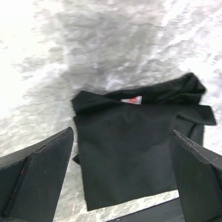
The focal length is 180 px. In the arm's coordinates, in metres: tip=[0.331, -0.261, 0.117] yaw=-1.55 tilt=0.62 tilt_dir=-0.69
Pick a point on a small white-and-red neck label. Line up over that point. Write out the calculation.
Small white-and-red neck label: pixel (131, 100)
Spot straight below the gripper: (93, 98)
Error right in the picture ~ 0.058 m
Error up in the picture ~ -0.014 m
Picture right, in the arm's axes = (cos(yaw), sin(yaw)) = (cos(-1.55), sin(-1.55)) = (0.021, -1.000)
Picture up, in the arm's axes = (-sin(yaw), cos(yaw)) = (1.000, 0.021)
Move = error right * picture right + error up * picture up = 0.058 * (0.021, -1.000) + (-0.014) * (1.000, 0.021) = (-0.013, -0.058) m
New position = tip + move = (0.331, -0.261) + (-0.013, -0.058) = (0.318, -0.319) m
Length of the move = sqrt((-0.013)**2 + (-0.058)**2) = 0.059 m
Lined up already (within 0.02 m)? 0.059 >= 0.02, so no
